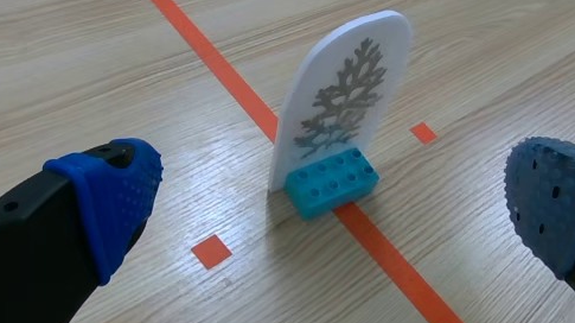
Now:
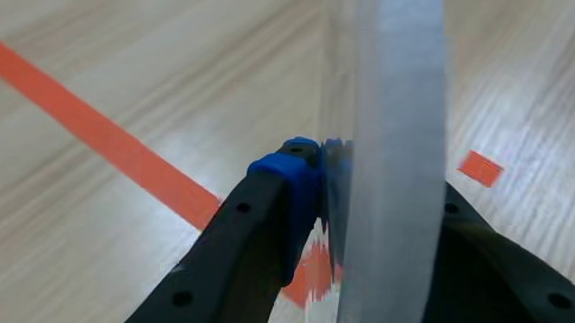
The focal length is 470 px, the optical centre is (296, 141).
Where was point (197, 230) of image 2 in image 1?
[246, 113]
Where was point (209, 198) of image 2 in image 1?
[257, 100]
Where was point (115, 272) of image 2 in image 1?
[197, 120]
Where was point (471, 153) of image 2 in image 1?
[422, 124]
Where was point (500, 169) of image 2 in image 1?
[436, 136]
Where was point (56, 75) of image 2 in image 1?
[184, 8]
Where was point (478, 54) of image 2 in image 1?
[456, 71]
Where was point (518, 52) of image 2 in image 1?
[485, 78]
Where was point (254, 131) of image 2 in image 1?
[295, 74]
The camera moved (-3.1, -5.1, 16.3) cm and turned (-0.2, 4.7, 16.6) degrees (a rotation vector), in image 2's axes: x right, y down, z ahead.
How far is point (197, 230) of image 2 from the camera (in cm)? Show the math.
Same point in image 1: (246, 113)
Lens distortion: small
With the camera's turn undone = (246, 113) rotated by (0.2, -4.7, -16.6) degrees = (201, 132)
Shift in y = 132 − 230 = -98 px
Pixels from centre = 132 − 141 = -9 px
Depth = (focal length × move down − pixels from centre × move ahead) / shift = (470 × (-5.1) − (-9) × 16.3) / (-98) = (-2397 − (-146.7)) / (-98) = -2250.3 / (-98) = 23.0 cm
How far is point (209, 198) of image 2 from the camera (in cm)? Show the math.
Same point in image 1: (257, 100)
Lens distortion: small
With the camera's turn undone = (257, 100) rotated by (0.2, -4.7, -16.6) degrees = (208, 116)
Shift in y = 116 − 198 = -82 px
Pixels from centre = 116 − 141 = -25 px
Depth = (focal length × move down − pixels from centre × move ahead) / shift = (470 × (-5.1) − (-25) × 16.3) / (-82) = (-2397 − (-407.5)) / (-82) = -1989.5 / (-82) = 24.3 cm
